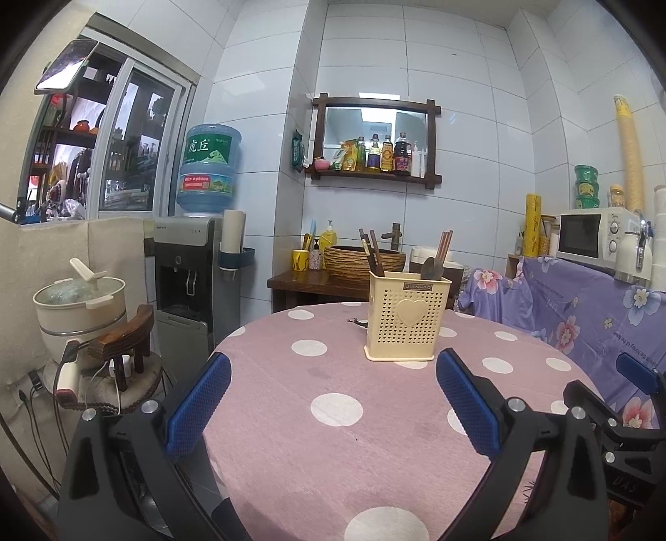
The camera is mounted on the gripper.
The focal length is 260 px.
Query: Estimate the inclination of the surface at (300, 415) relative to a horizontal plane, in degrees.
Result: 0°.
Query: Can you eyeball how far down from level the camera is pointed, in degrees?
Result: 9°.
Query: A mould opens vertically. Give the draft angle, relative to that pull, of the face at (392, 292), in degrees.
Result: 2°.
